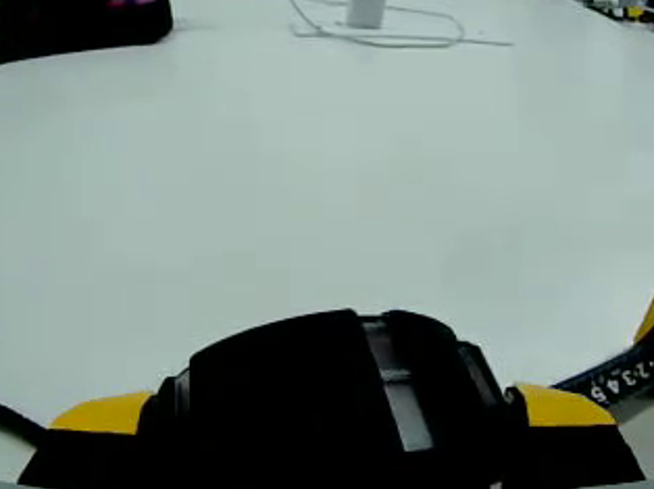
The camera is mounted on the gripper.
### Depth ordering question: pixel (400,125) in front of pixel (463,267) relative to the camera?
no

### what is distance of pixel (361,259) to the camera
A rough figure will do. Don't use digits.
twenty-two centimetres

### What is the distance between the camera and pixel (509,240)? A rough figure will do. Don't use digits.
twenty-four centimetres

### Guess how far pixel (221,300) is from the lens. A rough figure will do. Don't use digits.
nineteen centimetres

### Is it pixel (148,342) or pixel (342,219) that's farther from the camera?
pixel (342,219)

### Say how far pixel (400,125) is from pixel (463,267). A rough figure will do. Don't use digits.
fifteen centimetres

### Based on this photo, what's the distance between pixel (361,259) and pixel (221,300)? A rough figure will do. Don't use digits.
seven centimetres

